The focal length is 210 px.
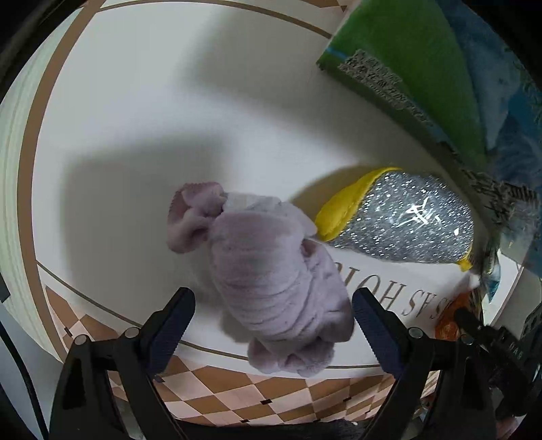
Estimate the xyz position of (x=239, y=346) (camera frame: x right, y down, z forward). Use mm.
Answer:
(-22, 75, 118)

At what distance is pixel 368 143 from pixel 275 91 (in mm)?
51

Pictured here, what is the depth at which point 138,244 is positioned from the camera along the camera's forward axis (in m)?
0.090

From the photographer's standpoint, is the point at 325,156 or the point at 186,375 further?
the point at 186,375

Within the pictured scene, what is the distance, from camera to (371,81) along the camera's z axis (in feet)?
0.222

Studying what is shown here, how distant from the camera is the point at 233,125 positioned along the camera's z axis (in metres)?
0.080

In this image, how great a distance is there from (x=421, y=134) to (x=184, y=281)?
0.152 m

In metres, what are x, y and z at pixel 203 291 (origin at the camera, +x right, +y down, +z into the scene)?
(-0.037, 0.032, 0.102)

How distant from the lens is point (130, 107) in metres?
0.069

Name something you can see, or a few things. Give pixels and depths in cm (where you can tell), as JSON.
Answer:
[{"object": "lilac plush", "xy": [271, 271]}, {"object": "mat", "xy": [136, 102], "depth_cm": 6.8}, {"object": "blue-green pack", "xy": [423, 68]}, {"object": "silver glitter pouch", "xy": [407, 220]}]

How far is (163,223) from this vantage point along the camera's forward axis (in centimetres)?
8.9

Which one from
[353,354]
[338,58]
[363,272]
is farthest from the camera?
[353,354]

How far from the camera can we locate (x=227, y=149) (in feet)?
0.271

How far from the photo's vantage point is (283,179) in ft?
0.293

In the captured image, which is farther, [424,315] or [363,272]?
[424,315]

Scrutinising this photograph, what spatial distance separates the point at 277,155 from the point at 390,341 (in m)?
0.090

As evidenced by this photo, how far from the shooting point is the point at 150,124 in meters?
0.074

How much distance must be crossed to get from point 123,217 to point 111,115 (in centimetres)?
5.3
